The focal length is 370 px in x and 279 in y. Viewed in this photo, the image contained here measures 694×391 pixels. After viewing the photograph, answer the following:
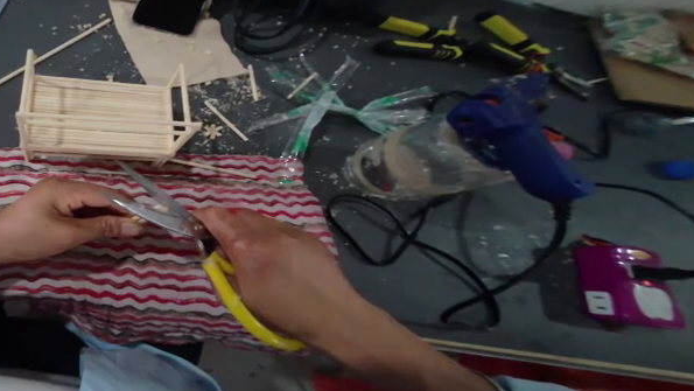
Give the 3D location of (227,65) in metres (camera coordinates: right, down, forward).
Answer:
(-0.106, -0.190, 0.421)

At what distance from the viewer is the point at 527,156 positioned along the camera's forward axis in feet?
1.244

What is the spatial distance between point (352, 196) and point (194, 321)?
23.1 cm

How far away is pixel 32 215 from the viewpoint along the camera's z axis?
0.186 metres

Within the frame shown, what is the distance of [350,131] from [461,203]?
0.505 ft

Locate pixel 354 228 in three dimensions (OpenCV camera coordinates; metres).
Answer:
(0.008, 0.043, 0.447)

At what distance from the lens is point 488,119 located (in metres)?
0.358

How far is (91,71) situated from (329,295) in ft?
1.093

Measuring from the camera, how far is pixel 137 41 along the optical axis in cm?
36.2

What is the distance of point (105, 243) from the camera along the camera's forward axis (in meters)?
0.264

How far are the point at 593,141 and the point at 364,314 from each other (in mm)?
541

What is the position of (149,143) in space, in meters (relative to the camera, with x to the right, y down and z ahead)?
(-0.139, -0.059, 0.291)

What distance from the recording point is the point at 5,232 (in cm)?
17.6

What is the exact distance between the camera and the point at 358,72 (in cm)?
53.6

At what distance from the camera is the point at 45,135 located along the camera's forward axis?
23.5cm

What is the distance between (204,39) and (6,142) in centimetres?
27.3

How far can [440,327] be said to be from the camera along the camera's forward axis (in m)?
0.469
